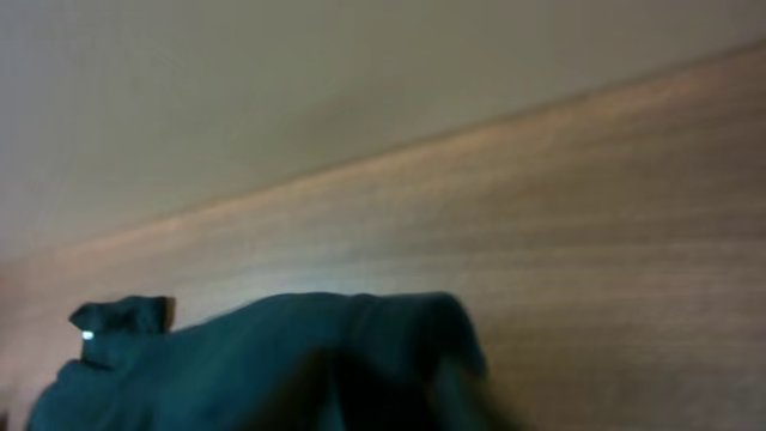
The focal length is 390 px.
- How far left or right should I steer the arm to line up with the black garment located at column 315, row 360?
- From here, 0.5 inches to the left.
